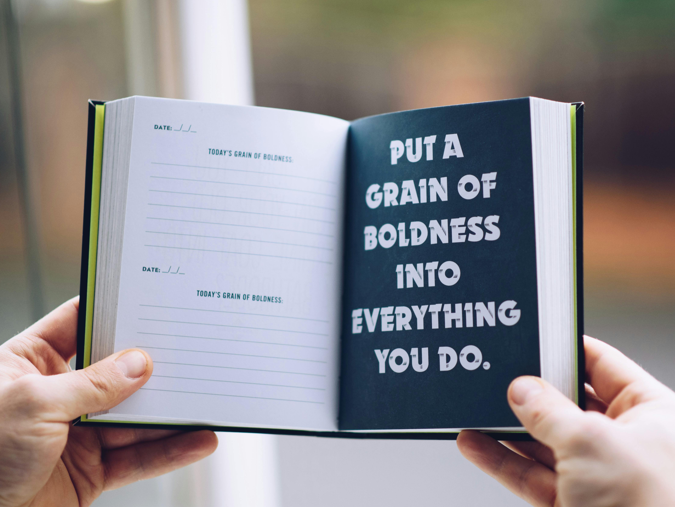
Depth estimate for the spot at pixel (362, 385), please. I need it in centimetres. 34.3 cm
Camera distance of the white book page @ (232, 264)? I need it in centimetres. 34.1 cm
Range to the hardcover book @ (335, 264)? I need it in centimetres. 35.4 cm
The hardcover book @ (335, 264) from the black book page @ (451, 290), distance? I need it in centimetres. 5.9 cm
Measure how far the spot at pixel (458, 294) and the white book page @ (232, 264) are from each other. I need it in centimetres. 10.4 cm
